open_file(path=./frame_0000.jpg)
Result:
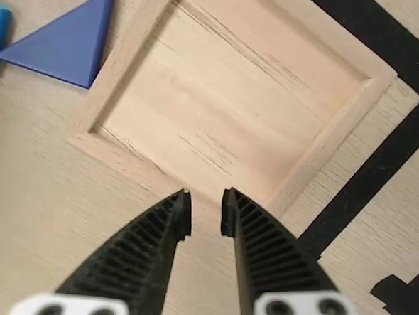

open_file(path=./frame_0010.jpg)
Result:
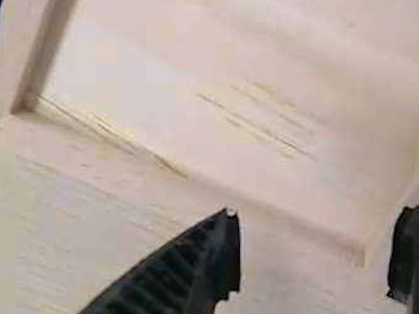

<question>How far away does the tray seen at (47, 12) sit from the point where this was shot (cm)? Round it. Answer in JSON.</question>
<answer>{"answer_cm": 14}</answer>
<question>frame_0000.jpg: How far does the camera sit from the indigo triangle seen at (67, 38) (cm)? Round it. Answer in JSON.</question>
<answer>{"answer_cm": 15}</answer>
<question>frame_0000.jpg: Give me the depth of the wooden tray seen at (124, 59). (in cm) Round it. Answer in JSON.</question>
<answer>{"answer_cm": 16}</answer>
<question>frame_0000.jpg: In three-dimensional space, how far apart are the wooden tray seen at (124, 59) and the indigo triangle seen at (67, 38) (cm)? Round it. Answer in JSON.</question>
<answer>{"answer_cm": 3}</answer>
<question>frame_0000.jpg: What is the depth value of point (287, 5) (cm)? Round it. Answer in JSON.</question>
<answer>{"answer_cm": 15}</answer>
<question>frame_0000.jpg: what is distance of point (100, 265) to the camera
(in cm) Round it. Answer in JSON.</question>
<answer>{"answer_cm": 9}</answer>
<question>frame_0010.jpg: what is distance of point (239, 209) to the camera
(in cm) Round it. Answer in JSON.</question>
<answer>{"answer_cm": 16}</answer>
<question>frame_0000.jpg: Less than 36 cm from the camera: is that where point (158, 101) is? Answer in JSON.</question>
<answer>{"answer": true}</answer>
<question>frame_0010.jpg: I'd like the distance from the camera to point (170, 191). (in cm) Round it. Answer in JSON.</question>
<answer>{"answer_cm": 16}</answer>
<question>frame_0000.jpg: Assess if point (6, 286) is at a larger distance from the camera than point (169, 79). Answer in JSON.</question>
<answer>{"answer": true}</answer>
